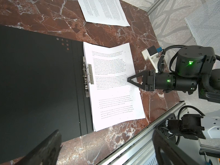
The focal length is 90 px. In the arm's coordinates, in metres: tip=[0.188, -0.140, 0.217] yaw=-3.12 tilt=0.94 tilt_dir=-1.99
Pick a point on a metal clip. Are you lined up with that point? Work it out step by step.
Metal clip: pixel (90, 74)
Where the gripper would land, going straight down: (68, 125)
Gap right in the image ≈ 0.048 m
Gap up in the image ≈ 0.149 m
Image right, in the arm's axes = (cos(yaw), sin(yaw)) = (cos(-3.12), sin(-3.12)) = (-1.000, -0.022)
Image up, in the arm's axes = (-sin(yaw), cos(yaw)) = (0.022, -1.000)
Move = gap right × image right + gap up × image up = 0.048 × (-1.000, -0.022) + 0.149 × (0.022, -1.000) = (-0.045, -0.150) m
New position = tip + move = (0.188, -0.140) + (-0.045, -0.150) = (0.143, -0.290) m
Length of the move = √((-0.045)² + (-0.150)²) = 0.157 m
Lined up (within 0.02 m)? 0.157 ≥ 0.02, so no
